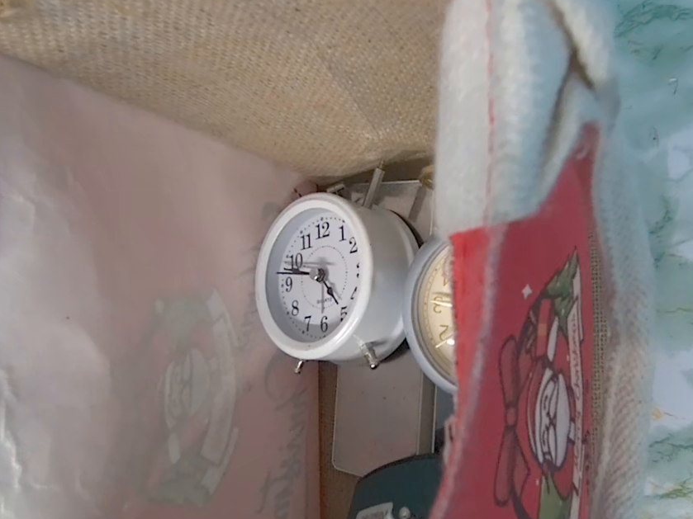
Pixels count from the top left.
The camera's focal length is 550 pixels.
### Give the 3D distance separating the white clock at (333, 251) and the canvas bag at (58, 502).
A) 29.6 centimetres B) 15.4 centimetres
B)

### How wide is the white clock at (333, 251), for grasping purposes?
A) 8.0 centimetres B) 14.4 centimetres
A)

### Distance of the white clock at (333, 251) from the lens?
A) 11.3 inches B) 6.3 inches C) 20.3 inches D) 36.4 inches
A)

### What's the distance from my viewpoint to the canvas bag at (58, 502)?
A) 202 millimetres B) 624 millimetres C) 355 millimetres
A)

